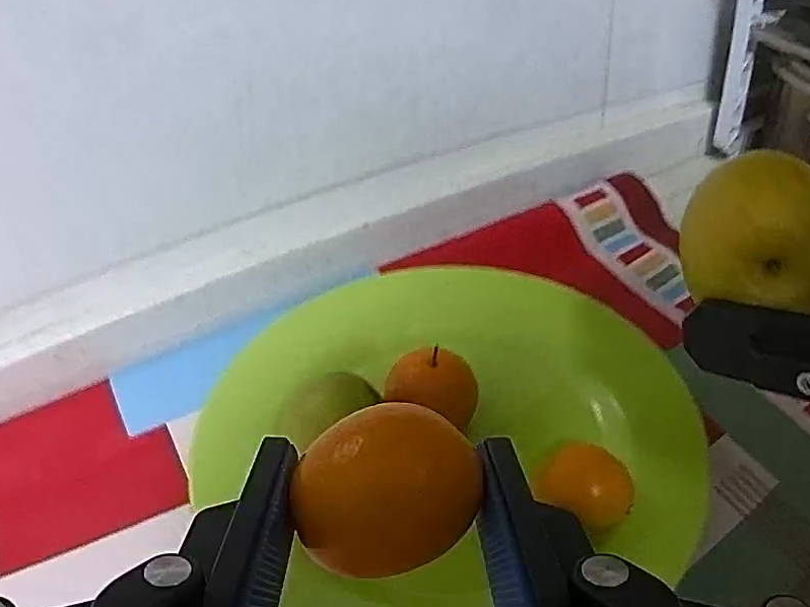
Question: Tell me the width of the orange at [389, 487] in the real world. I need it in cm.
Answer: 3.4 cm wide.

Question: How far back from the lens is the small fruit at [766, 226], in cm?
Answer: 12.3 cm from the camera.

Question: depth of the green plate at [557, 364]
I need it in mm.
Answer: Approximately 293 mm.

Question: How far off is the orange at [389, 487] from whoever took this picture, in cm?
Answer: Roughly 10.0 cm from the viewpoint.

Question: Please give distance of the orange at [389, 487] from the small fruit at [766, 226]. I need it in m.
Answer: About 0.102 m, straight-line.

